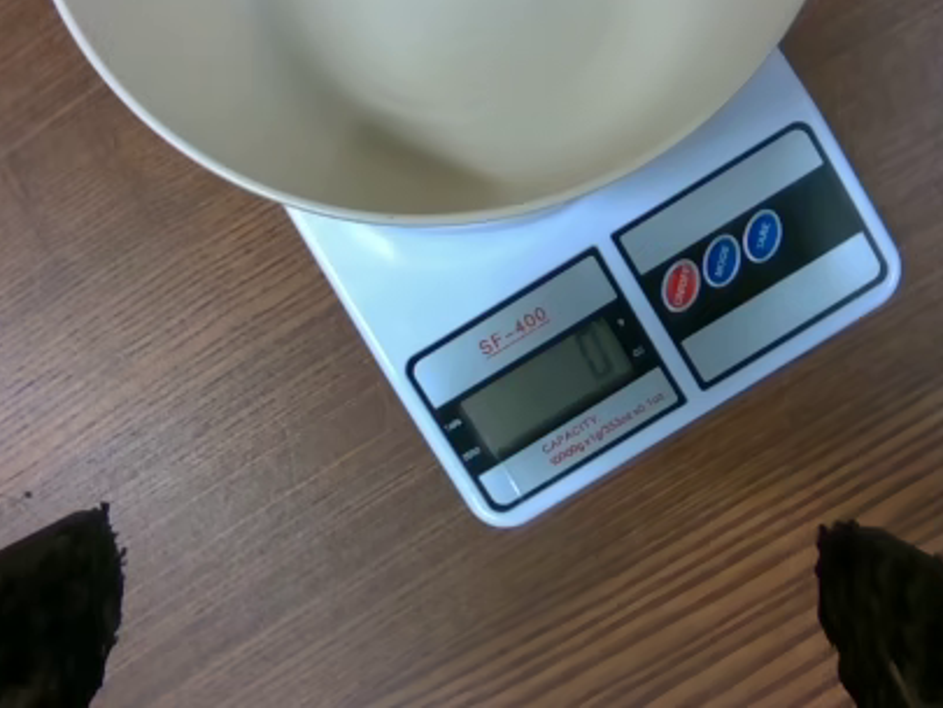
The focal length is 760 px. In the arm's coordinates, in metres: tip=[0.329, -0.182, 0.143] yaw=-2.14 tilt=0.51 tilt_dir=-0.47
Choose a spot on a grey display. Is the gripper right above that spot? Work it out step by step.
Grey display: pixel (576, 371)
Spot straight below the gripper: (508, 424)
Error right in the image ~ 0.021 m
Error up in the image ~ 0.016 m
Image right, in the arm's axes = (cos(yaw), sin(yaw)) = (cos(-2.14), sin(-2.14)) = (-0.539, -0.842)
Image up, in the arm's axes = (-sin(yaw), cos(yaw)) = (0.842, -0.539)
Move = error right * image right + error up * image up = 0.021 * (-0.539, -0.842) + 0.016 * (0.842, -0.539) = (0.002, -0.026) m
Goal = tip + move = (0.329, -0.182) + (0.002, -0.026) = (0.331, -0.208) m
Distance to move = sqrt(0.002**2 + (-0.026)**2) = 0.026 m
Lined up (within 0.02 m)? 0.026 >= 0.02, so no
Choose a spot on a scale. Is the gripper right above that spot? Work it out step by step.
Scale: pixel (571, 324)
Spot straight below the gripper: (508, 424)
Error right in the image ~ 0.019 m
Error up in the image ~ 0.030 m
Image right, in the arm's axes = (cos(yaw), sin(yaw)) = (cos(-2.14), sin(-2.14)) = (-0.539, -0.842)
Image up, in the arm's axes = (-sin(yaw), cos(yaw)) = (0.842, -0.539)
Move = error right * image right + error up * image up = 0.019 * (-0.539, -0.842) + 0.030 * (0.842, -0.539) = (0.015, -0.032) m
Goal = tip + move = (0.329, -0.182) + (0.015, -0.032) = (0.344, -0.214) m
Distance to move = sqrt(0.015**2 + (-0.032)**2) = 0.035 m
Lined up (within 0.02 m)? 0.035 >= 0.02, so no
